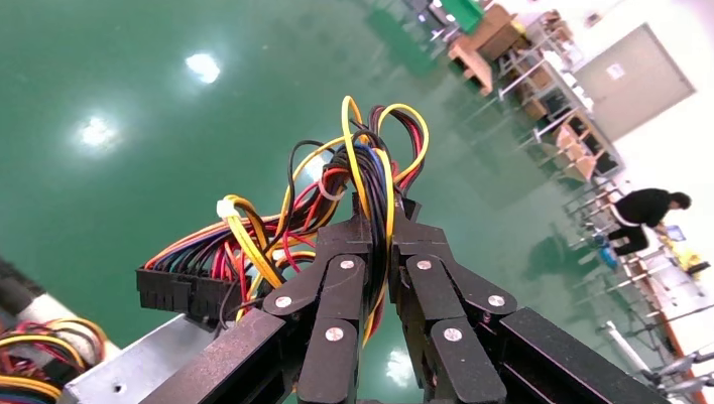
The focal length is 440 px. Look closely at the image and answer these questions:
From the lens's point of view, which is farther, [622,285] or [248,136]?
[622,285]

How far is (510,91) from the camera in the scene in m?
7.291

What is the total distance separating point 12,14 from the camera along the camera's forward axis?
5.336 ft

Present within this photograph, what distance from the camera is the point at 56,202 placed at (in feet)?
4.523

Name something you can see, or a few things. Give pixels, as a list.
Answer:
- wires (361, 173)

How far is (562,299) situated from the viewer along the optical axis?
4.087 metres

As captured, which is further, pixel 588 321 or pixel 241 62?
pixel 588 321

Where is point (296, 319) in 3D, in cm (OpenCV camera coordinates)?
(-1.4, 2.7, 10.0)

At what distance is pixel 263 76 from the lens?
2.647m

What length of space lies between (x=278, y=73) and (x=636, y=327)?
5006mm

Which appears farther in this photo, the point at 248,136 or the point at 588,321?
the point at 588,321

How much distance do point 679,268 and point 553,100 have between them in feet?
10.212

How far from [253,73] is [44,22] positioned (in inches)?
42.69

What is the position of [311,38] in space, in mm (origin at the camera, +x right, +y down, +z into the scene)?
(-355, -1258, 3384)

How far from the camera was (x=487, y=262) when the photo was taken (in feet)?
11.290

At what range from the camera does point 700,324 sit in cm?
503.2

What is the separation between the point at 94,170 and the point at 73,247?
316 millimetres

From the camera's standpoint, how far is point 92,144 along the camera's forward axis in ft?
5.167
